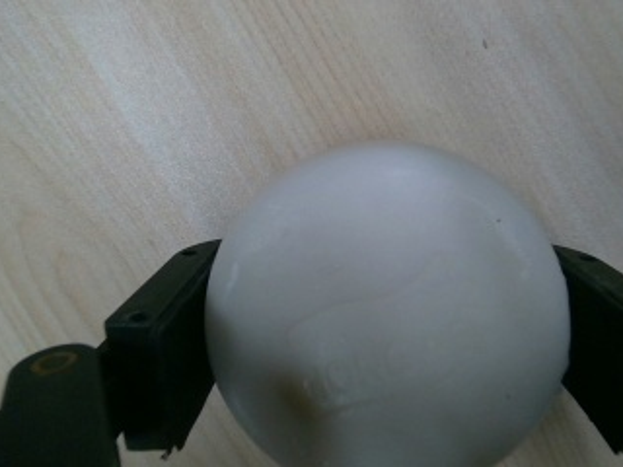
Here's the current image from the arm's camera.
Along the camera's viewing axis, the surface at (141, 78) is 0.104 meters out.
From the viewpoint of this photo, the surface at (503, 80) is 0.094 meters away.
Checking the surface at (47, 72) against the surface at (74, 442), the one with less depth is the surface at (74, 442).
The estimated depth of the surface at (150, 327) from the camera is 0.066 meters.
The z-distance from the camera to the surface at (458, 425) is 0.066 meters.
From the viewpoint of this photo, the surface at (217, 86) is 0.102 meters away.
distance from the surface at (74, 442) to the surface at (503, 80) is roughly 0.103 meters
